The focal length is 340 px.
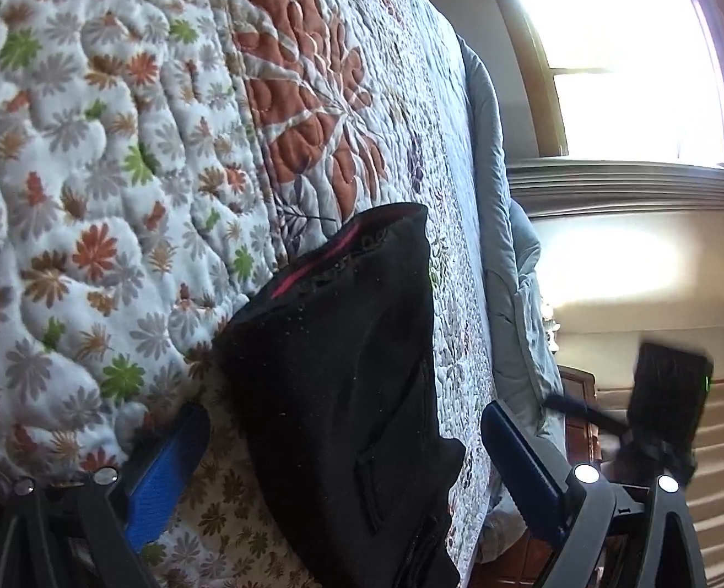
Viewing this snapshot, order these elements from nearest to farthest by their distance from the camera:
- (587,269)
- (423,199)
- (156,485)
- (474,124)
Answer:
(156,485) < (423,199) < (474,124) < (587,269)

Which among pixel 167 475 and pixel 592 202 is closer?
pixel 167 475

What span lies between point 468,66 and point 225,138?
1520mm

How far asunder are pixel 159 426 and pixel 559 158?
2129mm

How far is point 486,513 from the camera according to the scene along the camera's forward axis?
0.87 meters

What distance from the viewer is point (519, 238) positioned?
51.64 inches

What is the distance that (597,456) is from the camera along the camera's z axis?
1.30 metres

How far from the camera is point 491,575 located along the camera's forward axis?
92.0cm

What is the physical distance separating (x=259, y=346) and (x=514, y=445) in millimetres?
86

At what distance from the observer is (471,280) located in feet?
2.58

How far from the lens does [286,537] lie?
133 millimetres

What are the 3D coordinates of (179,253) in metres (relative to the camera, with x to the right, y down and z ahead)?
(-0.058, -0.013, 0.096)

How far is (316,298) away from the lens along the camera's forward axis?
118 mm

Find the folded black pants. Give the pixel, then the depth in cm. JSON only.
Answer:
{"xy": [346, 401], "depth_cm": 13.7}

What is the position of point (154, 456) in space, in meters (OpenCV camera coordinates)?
(-0.055, 0.043, 0.070)

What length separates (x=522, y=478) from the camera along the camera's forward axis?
0.257 ft

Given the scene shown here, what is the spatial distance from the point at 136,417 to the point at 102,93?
0.10m

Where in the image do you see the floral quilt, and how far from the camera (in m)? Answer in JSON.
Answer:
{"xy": [70, 197], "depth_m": 0.061}

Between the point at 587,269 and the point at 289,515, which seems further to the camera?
the point at 587,269
